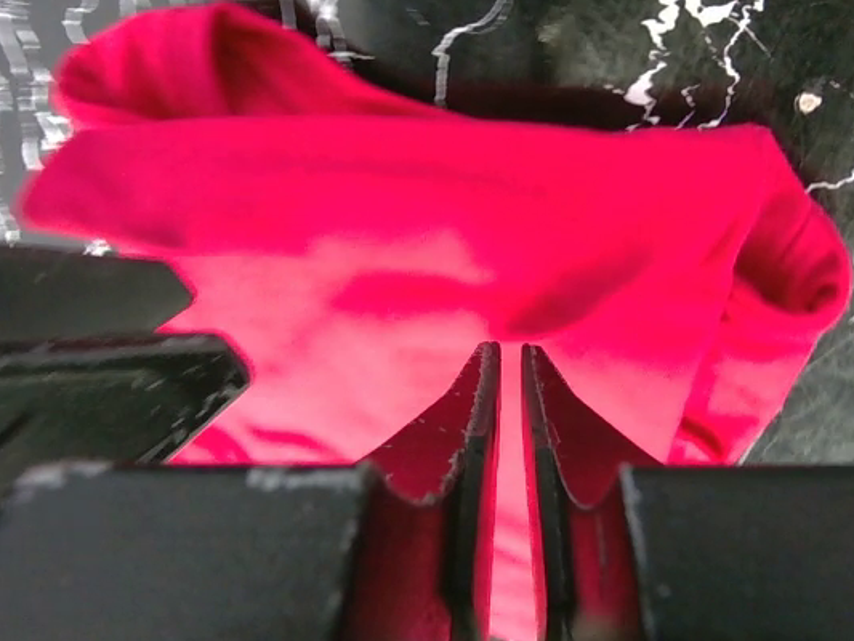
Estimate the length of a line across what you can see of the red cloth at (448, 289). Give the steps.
True size ≈ 19.0 cm
Opposite edges: (27, 190), (798, 371)
Size in the image = √((798 - 27)² + (371 - 190)²) = 792 px
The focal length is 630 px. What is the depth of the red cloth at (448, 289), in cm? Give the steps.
Depth = focal length · true size / size in the image = 630 · 19.0 / 792 = 15.1 cm
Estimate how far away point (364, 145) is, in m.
0.144
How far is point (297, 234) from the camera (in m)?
0.142
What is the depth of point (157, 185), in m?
0.150
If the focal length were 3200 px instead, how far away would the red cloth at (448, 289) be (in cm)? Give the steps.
Depth = focal length · true size / size in the image = 3200 · 19.0 / 792 = 76.8 cm
